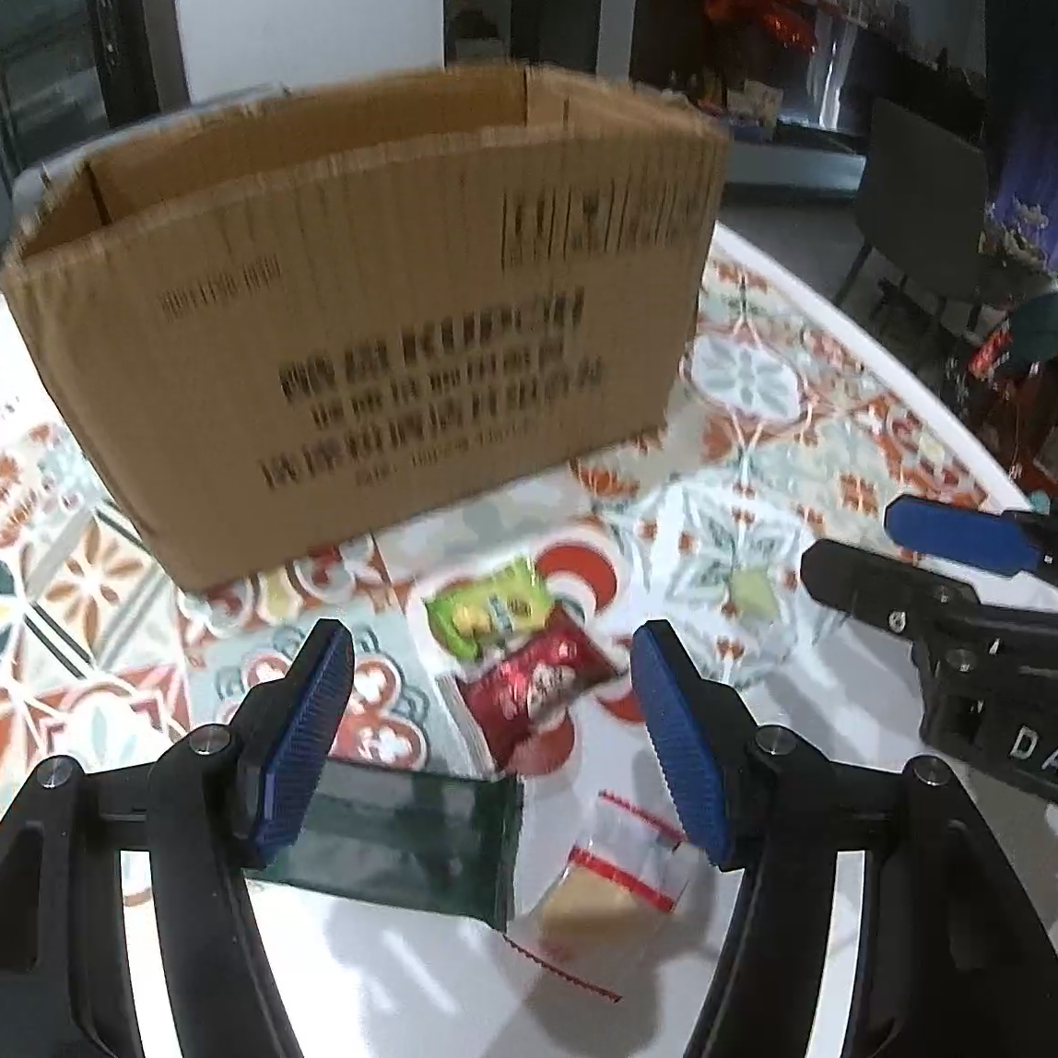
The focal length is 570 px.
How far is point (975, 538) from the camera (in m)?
0.13
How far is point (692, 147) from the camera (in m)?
0.15
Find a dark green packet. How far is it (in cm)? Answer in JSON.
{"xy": [398, 840], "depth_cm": 14.9}
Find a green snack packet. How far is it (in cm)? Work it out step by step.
Location: (511, 602)
Endpoints: (436, 638), (543, 583)
Size in pixels = √((543 − 436)² + (638 − 583)²) = 120 px
Actual size ≈ 4.6 cm
Distance from the camera = focal length × actual size ÷ size in pixels = 570 × 4.6 ÷ 120 = 21.9 cm
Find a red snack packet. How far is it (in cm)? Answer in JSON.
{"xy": [526, 686], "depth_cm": 17.5}
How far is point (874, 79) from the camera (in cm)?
210.7
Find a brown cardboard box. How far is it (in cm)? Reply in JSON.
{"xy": [301, 323], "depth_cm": 14.5}
